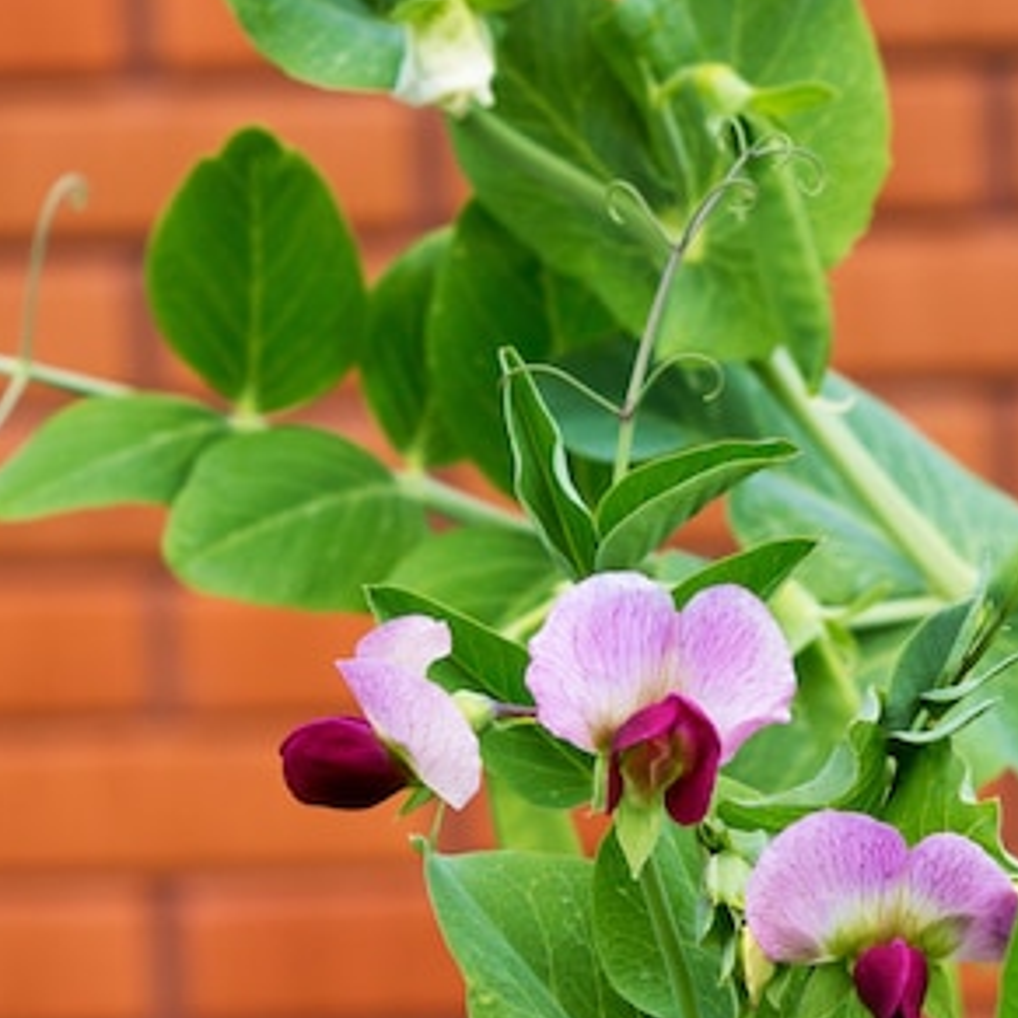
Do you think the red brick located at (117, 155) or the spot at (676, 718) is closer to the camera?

spot at (676, 718)

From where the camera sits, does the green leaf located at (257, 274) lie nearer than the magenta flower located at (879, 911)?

No.

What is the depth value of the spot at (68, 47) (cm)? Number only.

226.7

